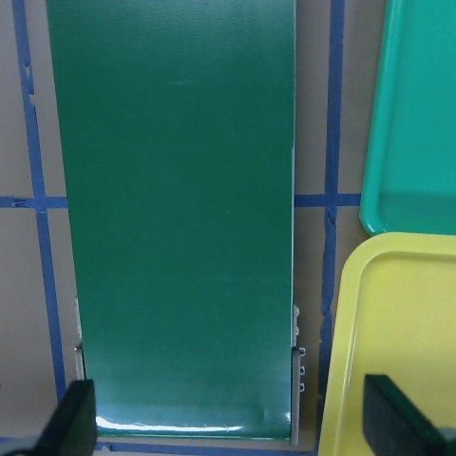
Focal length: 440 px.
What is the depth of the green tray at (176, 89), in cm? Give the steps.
Real size ≈ 14.5 cm
Edge pixels: (70, 219), (291, 219)
Apparent size = 291 − 70 = 221 px
Depth = focal length × real size ÷ apparent size = 440 × 14.5 ÷ 221 = 28.9 cm
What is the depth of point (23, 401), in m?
0.419
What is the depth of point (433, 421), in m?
0.380
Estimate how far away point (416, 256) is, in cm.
34.8
